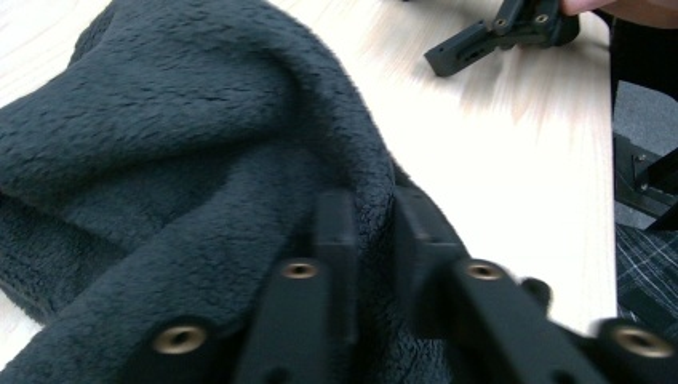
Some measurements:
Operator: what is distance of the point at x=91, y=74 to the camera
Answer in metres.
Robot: 0.096 m
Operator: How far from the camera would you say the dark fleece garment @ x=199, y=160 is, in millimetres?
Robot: 106 mm
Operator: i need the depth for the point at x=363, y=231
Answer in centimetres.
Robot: 9.5 cm
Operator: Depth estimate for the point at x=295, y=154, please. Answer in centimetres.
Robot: 11.0 cm
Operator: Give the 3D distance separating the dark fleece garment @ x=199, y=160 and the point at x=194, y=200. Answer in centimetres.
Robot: 1.2 cm
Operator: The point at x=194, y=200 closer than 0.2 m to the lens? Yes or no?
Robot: yes
